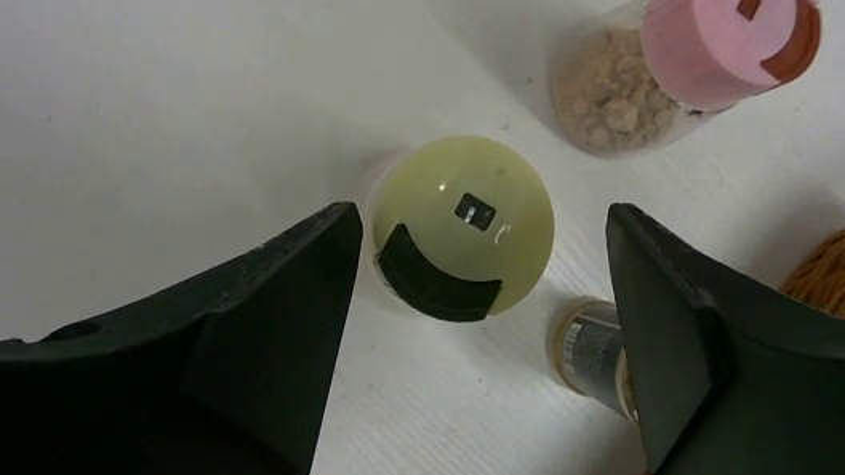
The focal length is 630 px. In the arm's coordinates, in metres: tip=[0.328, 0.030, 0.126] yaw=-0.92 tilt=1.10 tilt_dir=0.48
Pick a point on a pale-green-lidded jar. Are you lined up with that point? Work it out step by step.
Pale-green-lidded jar: at (464, 245)
Spot straight below the gripper: (473, 220)
Offset right in the picture: about -0.003 m
Offset up in the picture: about -0.007 m
Picture right, in the arm's axes = (cos(yaw), sin(yaw)) = (cos(-0.92), sin(-0.92)) = (0.606, -0.796)
Picture up, in the arm's axes = (-sin(yaw), cos(yaw)) = (0.796, 0.606)
Move = offset right * picture right + offset up * picture up = -0.003 * (0.606, -0.796) + (-0.007) * (0.796, 0.606) = (-0.007, -0.002) m
Goal = tip + move = (0.328, 0.030) + (-0.007, -0.002) = (0.321, 0.028) m
Length of the move = sqrt((-0.007)^2 + (-0.002)^2) = 0.007 m
Lined up (within 0.02 m)? 0.007 < 0.02, so yes
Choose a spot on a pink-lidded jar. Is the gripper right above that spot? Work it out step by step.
Pink-lidded jar: at (728, 26)
Spot straight below the gripper: (473, 220)
Offset right in the picture: about 0.078 m
Offset up in the picture: about 0.058 m
Picture right, in the arm's axes = (cos(yaw), sin(yaw)) = (cos(-0.92), sin(-0.92)) = (0.606, -0.796)
Picture up, in the arm's axes = (-sin(yaw), cos(yaw)) = (0.796, 0.606)
Move = offset right * picture right + offset up * picture up = 0.078 * (0.606, -0.796) + 0.058 * (0.796, 0.606) = (0.093, -0.027) m
Goal = tip + move = (0.328, 0.030) + (0.093, -0.027) = (0.421, 0.003) m
Length of the move = sqrt(0.093^2 + (-0.027)^2) = 0.097 m
Lined up (within 0.02 m)? 0.097 >= 0.02, so no
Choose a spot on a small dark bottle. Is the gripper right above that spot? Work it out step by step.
Small dark bottle: at (592, 341)
Spot straight below the gripper: (473, 220)
Offset right in the picture: about 0.063 m
Offset up in the picture: about -0.039 m
Picture right, in the arm's axes = (cos(yaw), sin(yaw)) = (cos(-0.92), sin(-0.92)) = (0.606, -0.796)
Picture up, in the arm's axes = (-sin(yaw), cos(yaw)) = (0.796, 0.606)
Move = offset right * picture right + offset up * picture up = 0.063 * (0.606, -0.796) + (-0.039) * (0.796, 0.606) = (0.007, -0.074) m
Goal = tip + move = (0.328, 0.030) + (0.007, -0.074) = (0.335, -0.044) m
Length of the move = sqrt(0.007^2 + (-0.074)^2) = 0.074 m
Lined up (within 0.02 m)? 0.074 >= 0.02, so no
